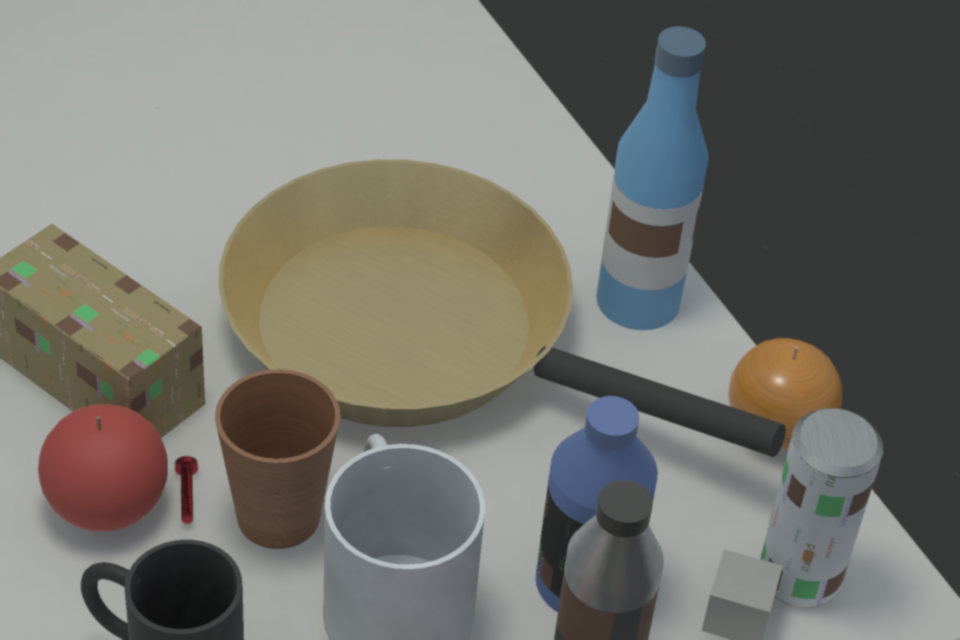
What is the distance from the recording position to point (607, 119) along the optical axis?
254.6 cm

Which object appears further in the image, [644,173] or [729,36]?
[729,36]

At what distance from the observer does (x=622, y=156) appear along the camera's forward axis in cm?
136.3

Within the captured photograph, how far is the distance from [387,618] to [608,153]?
1.375m

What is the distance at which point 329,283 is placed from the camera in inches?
57.35

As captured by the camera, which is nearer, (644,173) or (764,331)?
(644,173)

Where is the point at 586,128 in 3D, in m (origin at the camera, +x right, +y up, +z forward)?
(0.130, 0.233, 2.531)

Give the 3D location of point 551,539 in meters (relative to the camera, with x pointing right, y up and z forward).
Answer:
(0.043, -0.131, 1.240)

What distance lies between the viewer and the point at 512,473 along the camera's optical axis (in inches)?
53.21

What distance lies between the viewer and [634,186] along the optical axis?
53.63 inches

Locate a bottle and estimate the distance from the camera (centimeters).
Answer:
[612, 570], 114.4 centimeters

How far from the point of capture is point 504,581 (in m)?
1.290

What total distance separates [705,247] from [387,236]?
961 millimetres

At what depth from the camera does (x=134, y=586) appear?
3.845 feet

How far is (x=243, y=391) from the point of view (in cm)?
126.7

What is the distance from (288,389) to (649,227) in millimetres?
273

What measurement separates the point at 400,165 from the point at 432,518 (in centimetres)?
32.5

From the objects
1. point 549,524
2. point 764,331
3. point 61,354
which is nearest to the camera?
point 549,524

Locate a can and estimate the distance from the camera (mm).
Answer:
(821, 504), 1216 mm
